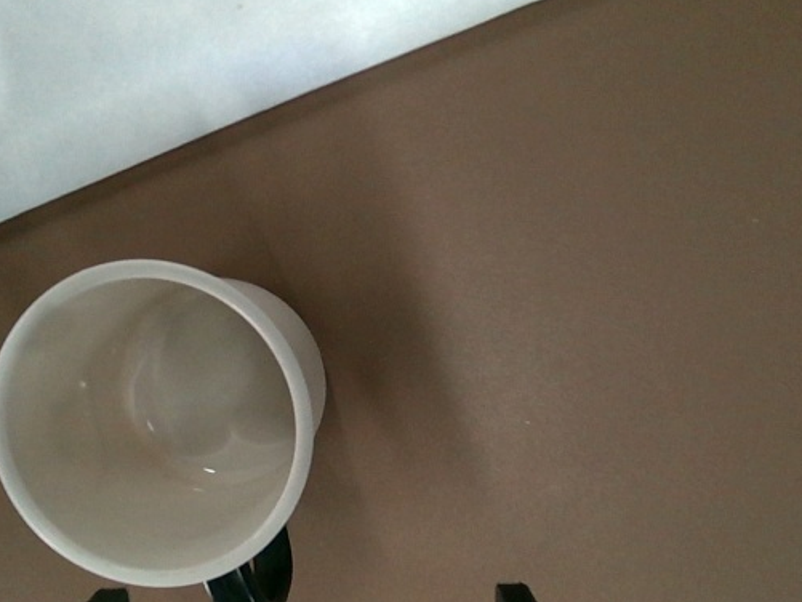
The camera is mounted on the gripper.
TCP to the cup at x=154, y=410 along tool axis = 10.7 cm
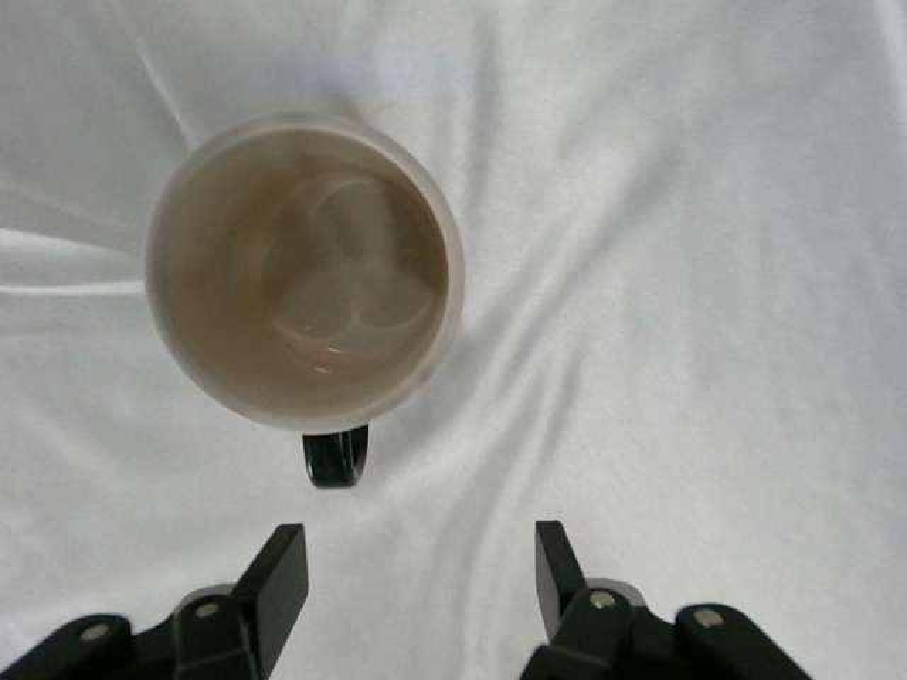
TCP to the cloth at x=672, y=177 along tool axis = 9.0 cm
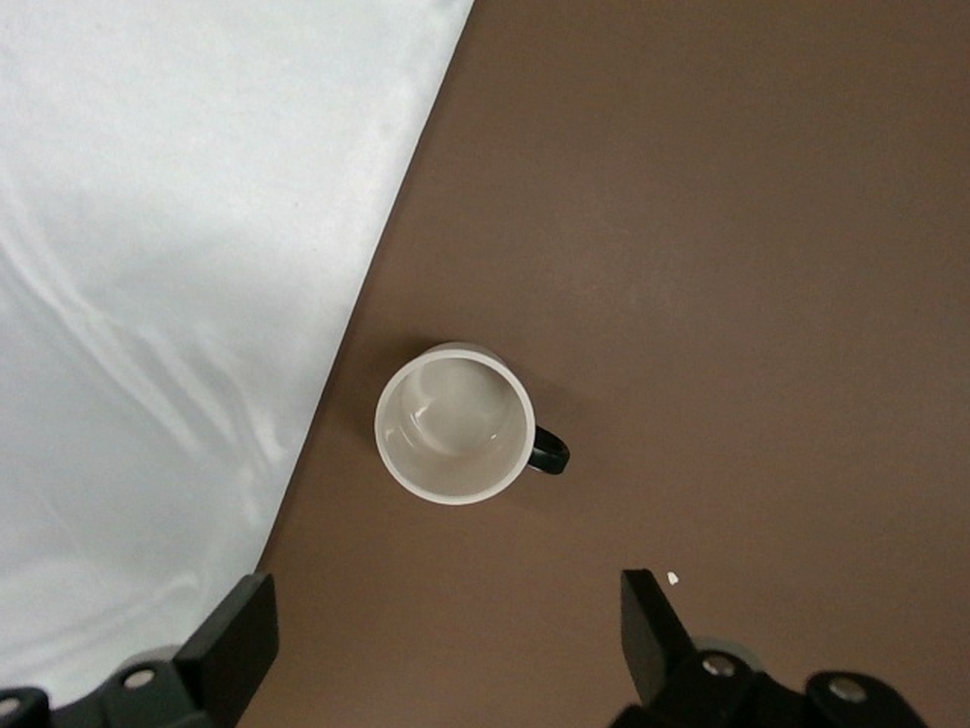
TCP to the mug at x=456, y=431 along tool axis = 27.0 cm
